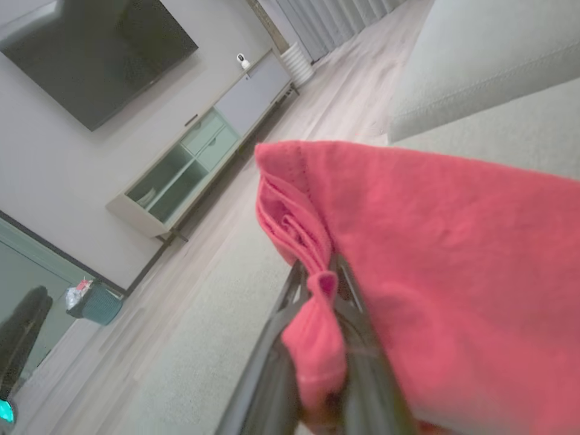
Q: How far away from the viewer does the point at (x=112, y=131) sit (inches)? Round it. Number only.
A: 91
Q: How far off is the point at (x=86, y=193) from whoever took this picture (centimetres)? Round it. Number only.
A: 216
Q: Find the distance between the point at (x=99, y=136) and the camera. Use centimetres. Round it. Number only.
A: 225
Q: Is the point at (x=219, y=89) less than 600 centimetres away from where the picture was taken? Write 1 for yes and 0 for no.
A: 1
